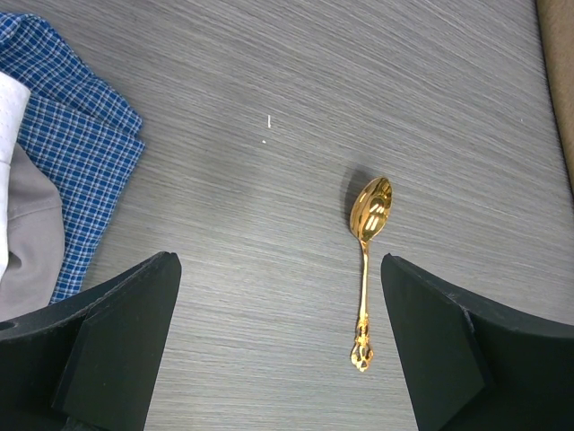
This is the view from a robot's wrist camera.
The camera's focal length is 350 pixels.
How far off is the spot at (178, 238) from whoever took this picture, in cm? about 29.3 centimetres
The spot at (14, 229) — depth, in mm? about 217 millimetres
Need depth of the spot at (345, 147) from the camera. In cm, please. about 32.8 centimetres
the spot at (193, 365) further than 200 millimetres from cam yes
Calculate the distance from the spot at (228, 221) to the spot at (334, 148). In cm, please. about 11.8 centimetres
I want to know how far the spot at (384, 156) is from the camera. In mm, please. about 342 millimetres
